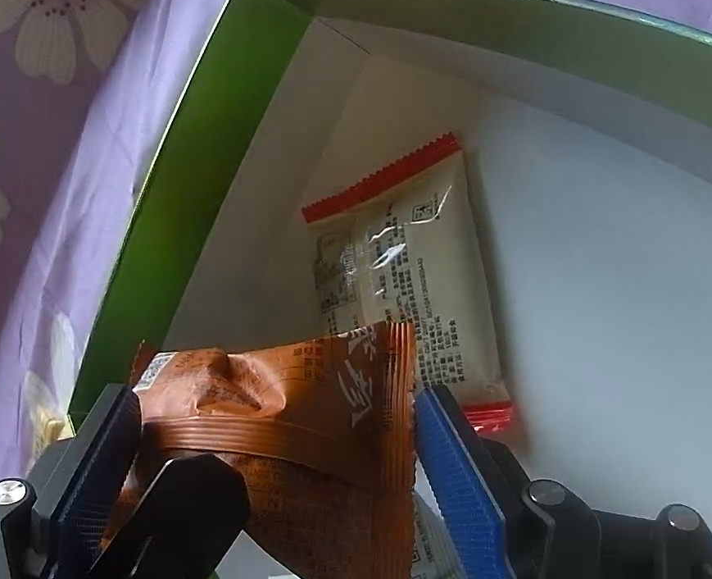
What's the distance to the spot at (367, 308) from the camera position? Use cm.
Roughly 17.0 centimetres.
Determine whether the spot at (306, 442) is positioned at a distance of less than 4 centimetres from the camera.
No.
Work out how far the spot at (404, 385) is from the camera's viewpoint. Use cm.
Roughly 11.9 centimetres.
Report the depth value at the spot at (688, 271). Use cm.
Roughly 11.6 centimetres.
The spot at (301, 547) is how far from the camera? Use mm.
Roughly 97 millimetres.
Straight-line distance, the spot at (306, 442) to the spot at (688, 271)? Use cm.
Roughly 10.8 centimetres.
